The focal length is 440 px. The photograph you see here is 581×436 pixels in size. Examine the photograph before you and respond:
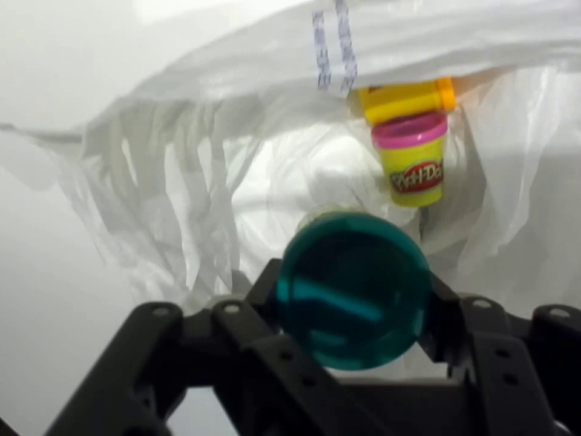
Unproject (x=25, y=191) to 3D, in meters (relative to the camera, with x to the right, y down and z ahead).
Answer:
(-0.255, -0.025, 0.411)

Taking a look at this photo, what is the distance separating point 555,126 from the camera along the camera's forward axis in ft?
1.09

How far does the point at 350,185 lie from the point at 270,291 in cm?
23.5

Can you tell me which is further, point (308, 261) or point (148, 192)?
point (148, 192)

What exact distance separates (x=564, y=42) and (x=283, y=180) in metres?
0.21

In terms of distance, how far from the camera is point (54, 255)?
43.4 cm

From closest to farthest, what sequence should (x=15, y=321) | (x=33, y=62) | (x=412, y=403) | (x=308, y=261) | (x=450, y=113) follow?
(x=412, y=403) → (x=308, y=261) → (x=450, y=113) → (x=33, y=62) → (x=15, y=321)

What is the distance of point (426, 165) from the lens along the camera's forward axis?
1.012 feet

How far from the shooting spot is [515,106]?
0.33 m

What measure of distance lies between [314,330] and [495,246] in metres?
0.26

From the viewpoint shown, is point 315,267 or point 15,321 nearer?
point 315,267

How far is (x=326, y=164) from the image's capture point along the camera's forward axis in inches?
14.07

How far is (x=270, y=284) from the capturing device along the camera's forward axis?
0.14 metres

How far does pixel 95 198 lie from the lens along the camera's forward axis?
393 mm

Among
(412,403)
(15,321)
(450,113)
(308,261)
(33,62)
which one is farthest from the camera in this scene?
(15,321)

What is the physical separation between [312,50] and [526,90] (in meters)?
0.17

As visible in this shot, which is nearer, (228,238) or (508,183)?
(508,183)

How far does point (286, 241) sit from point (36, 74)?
25.8 centimetres

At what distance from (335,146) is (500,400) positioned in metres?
0.28

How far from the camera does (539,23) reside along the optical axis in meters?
0.31

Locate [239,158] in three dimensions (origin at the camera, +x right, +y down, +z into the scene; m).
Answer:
(-0.042, -0.049, 0.363)

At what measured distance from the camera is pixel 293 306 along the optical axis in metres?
0.15

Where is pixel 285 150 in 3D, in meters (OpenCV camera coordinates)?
(-0.004, -0.054, 0.358)
